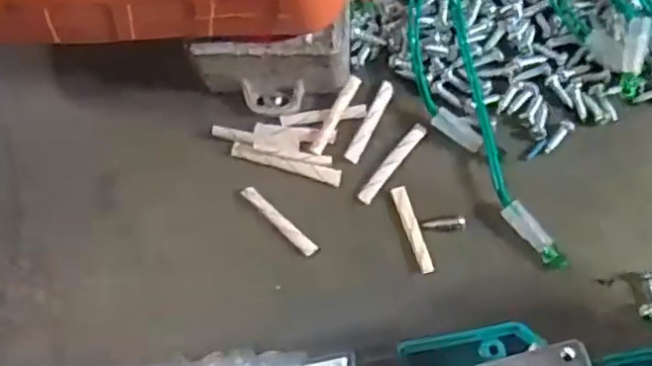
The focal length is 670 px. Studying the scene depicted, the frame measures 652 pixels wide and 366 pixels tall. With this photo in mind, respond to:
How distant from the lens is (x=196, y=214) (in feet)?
0.751

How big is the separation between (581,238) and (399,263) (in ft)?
0.197

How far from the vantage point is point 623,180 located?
0.226 metres

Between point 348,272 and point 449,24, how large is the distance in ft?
0.305

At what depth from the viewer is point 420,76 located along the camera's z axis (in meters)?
0.228

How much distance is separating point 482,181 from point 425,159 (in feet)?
0.066

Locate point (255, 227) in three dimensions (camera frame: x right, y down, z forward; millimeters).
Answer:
(-24, 15, 225)

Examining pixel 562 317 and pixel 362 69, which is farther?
pixel 362 69

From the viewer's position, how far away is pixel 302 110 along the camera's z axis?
23.5 centimetres

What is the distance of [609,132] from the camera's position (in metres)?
0.229

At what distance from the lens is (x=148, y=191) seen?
232 mm

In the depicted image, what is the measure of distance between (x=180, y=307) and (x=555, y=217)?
12.6 centimetres

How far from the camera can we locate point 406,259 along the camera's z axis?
0.716 feet

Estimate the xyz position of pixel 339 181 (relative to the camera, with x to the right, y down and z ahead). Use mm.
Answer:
(5, -1, 227)

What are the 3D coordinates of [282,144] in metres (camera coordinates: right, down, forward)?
(-0.015, -0.013, 0.228)

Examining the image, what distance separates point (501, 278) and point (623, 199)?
5.1 cm

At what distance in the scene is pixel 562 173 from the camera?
0.225 meters

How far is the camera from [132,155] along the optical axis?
23.4cm

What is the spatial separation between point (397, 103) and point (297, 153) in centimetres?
3.9

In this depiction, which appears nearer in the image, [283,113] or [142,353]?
[142,353]

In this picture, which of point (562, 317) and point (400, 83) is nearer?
point (562, 317)
